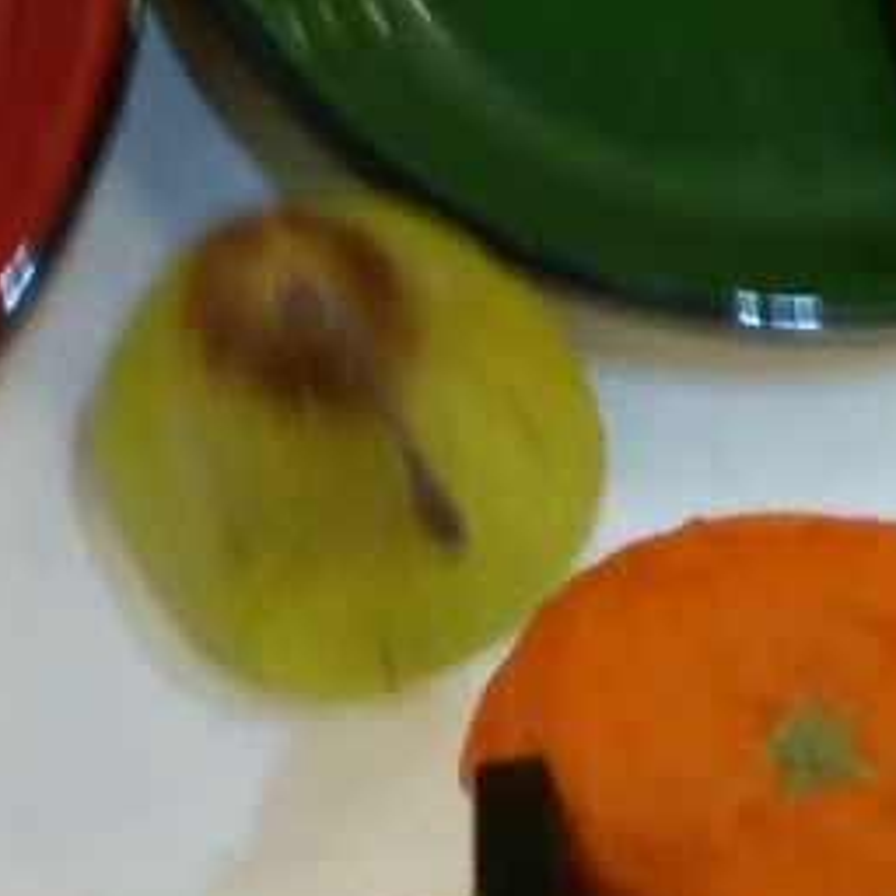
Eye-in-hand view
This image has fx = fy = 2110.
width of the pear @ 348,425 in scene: 7 cm
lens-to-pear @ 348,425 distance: 27 cm
